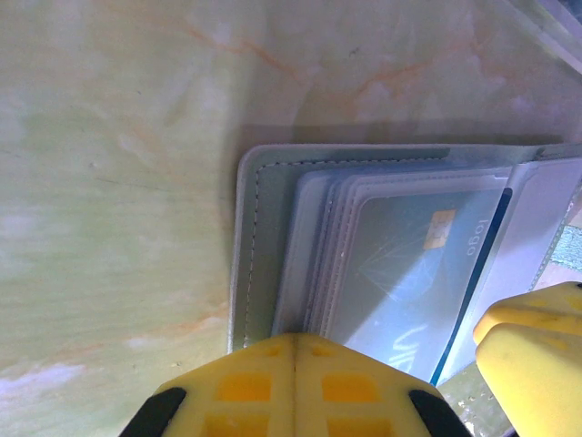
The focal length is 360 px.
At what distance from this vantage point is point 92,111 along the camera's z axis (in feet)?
0.179

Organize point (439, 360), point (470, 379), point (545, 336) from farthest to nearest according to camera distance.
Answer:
point (470, 379), point (439, 360), point (545, 336)

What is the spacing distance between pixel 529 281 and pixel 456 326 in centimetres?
5.0

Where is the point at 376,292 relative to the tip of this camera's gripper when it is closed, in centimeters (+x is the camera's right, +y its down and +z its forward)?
(2.3, -0.9, 0.5)

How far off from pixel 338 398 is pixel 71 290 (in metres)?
0.052

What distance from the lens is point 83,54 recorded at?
0.168ft

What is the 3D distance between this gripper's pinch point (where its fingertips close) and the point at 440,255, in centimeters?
5.4

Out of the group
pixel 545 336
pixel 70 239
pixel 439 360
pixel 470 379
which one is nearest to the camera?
pixel 70 239

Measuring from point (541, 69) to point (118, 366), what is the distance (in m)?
0.149

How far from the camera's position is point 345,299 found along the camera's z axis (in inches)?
3.70

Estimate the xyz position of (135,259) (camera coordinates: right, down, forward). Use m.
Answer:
(-0.030, 0.008, 0.068)

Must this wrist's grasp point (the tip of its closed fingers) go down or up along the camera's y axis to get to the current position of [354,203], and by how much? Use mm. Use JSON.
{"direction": "up", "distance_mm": 33}

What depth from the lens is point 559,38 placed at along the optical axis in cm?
11.4

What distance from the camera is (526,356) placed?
0.091 meters

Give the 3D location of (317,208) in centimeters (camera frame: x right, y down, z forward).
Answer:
(0.6, -0.2, 7.9)

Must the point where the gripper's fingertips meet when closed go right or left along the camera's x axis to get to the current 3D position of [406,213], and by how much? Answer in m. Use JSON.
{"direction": "right", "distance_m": 0.029}

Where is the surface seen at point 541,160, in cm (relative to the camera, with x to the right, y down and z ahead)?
(9.3, -2.1, 13.1)

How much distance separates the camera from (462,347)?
0.153 meters

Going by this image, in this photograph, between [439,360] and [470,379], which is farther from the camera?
[470,379]

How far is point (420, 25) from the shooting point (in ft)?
0.269

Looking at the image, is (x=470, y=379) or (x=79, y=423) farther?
(x=470, y=379)

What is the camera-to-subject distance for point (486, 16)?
0.092m

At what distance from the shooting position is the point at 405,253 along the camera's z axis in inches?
3.98

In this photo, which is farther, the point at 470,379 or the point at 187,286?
the point at 470,379

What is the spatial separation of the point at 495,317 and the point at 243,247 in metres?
0.085

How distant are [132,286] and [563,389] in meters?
0.099

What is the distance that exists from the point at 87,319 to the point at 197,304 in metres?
0.022
